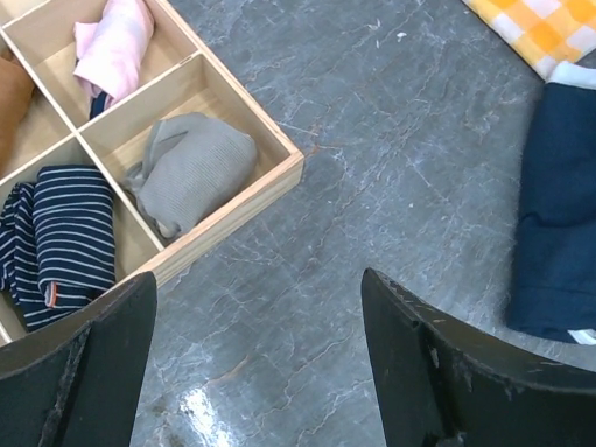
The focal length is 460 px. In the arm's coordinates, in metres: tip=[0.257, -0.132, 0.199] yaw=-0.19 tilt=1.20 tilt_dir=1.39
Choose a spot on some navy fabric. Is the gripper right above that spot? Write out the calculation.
Navy fabric: at (572, 258)
Going straight down, the gripper lands at: (267, 333)
Gap right in the image ≈ 0.218 m
Gap up in the image ≈ 0.049 m
Image right, in the arm's axes = (cos(yaw), sin(yaw)) = (cos(-0.19), sin(-0.19)) = (0.982, -0.189)
Image up, in the arm's axes = (-sin(yaw), cos(yaw)) = (0.189, 0.982)
Move = gap right × image right + gap up × image up = 0.218 × (0.982, -0.189) + 0.049 × (0.189, 0.982) = (0.223, 0.007) m
New position = tip + move = (0.257, -0.132) + (0.223, 0.007) = (0.480, -0.125) m
Length of the move = √(0.223² + 0.007²) = 0.223 m
Lined up (within 0.02 m)? 0.223 ≥ 0.02, so no
